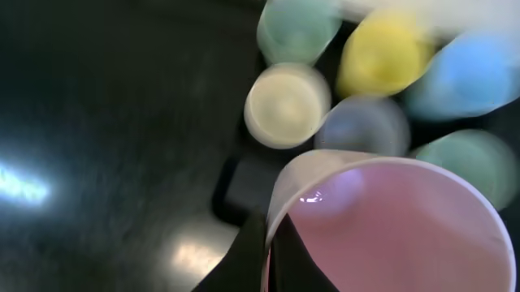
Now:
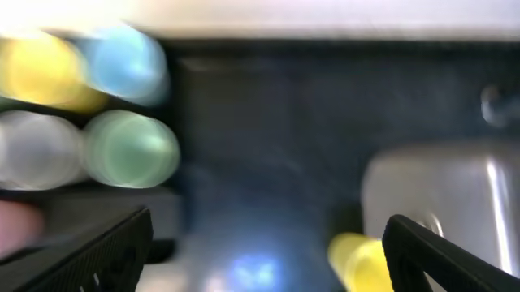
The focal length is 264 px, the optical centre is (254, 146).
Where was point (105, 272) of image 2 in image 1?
on the gripper
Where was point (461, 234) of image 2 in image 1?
out of view
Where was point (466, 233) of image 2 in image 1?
out of view
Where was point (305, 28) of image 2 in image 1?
out of view
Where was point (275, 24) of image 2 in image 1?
out of view
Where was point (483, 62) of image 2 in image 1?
out of view
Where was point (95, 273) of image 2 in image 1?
on the gripper
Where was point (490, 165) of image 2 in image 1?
out of view
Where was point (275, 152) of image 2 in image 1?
out of view
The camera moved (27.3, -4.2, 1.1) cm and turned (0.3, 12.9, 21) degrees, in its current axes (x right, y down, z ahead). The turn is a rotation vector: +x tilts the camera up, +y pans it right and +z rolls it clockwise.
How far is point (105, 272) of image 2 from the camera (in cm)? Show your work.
Same point in image 1: it moves with the camera, so can't triangulate
Depth ≈ 8.1 cm
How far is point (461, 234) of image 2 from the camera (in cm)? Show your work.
Same point in image 1: out of view, so can't triangulate
Depth ≈ 39.4 cm
